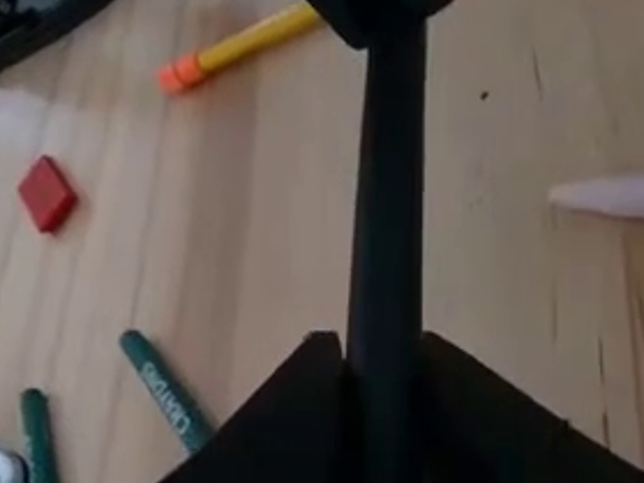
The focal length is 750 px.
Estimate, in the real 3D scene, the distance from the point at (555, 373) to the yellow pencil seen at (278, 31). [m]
About 0.163 m.
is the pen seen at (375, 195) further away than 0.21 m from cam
No.
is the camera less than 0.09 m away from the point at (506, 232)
No.
